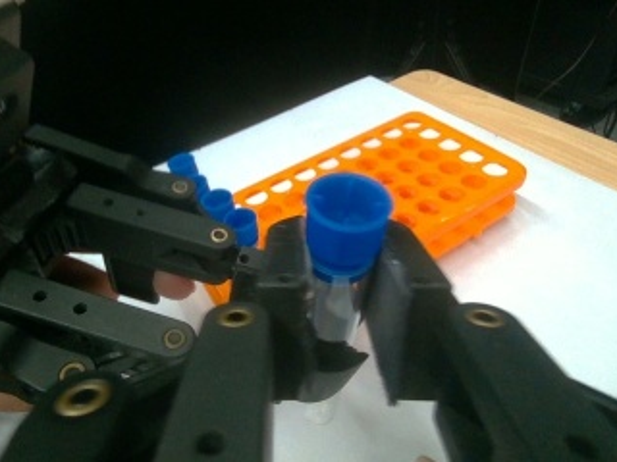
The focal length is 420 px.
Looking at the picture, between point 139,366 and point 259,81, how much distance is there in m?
1.101

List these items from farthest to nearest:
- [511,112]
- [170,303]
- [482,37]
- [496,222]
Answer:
[482,37], [511,112], [496,222], [170,303]

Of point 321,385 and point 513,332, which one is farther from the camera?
point 321,385

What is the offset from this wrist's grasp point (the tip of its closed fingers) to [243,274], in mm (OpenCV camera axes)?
(-25, 5, 16)

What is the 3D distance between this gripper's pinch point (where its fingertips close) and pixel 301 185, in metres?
0.220

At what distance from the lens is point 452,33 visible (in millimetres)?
1417

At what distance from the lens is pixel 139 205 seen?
5.07 inches

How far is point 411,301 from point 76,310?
3.24 inches

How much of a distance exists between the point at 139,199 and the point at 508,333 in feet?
0.379

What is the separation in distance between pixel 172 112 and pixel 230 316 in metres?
0.934

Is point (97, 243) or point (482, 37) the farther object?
point (482, 37)

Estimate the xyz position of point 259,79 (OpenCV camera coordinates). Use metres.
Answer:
(-0.132, -0.403, 1.106)

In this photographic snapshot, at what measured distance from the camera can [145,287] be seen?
165 millimetres

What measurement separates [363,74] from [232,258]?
4.992ft

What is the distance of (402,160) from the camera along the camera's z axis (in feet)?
1.105

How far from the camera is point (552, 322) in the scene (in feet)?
0.901

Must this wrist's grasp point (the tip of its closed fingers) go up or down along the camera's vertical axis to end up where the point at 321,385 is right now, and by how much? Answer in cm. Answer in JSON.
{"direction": "down", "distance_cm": 3.5}

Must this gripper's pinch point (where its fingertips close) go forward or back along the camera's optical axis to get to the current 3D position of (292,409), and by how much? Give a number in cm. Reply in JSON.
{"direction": "forward", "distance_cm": 13.8}

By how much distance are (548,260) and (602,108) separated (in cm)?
147.0

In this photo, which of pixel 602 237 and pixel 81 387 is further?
pixel 602 237

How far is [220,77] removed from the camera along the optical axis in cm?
100.0

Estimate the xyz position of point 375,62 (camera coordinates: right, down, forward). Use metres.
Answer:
(0.235, -0.603, 1.500)

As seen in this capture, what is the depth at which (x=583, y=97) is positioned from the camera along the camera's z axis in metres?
1.401

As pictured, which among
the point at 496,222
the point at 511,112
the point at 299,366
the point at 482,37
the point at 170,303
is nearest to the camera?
the point at 299,366

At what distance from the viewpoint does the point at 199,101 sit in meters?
0.968

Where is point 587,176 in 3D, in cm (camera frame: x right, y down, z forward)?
(26.2, -5.2, 40.1)

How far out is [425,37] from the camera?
56.93 inches
